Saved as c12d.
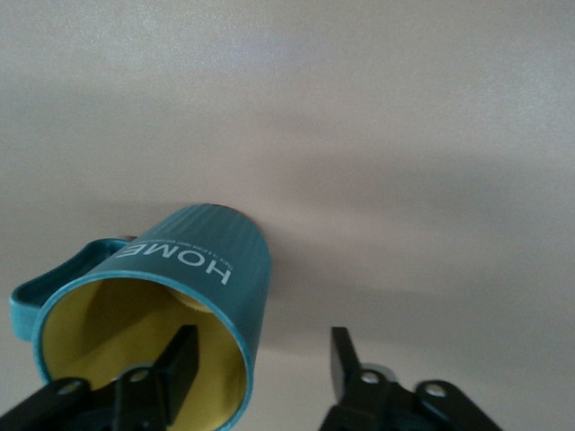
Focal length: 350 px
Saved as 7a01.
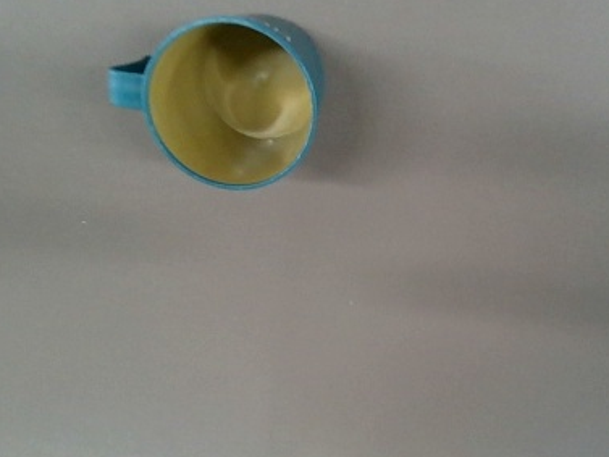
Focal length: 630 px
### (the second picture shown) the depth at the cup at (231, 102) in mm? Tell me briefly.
Along the camera's viewing axis, the cup at (231, 102) is 399 mm out.

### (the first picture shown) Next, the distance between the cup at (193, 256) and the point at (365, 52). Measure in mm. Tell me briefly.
The distance separating the cup at (193, 256) and the point at (365, 52) is roughly 132 mm.

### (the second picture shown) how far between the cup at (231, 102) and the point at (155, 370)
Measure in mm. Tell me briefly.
The real-world distance between the cup at (231, 102) and the point at (155, 370) is approximately 215 mm.

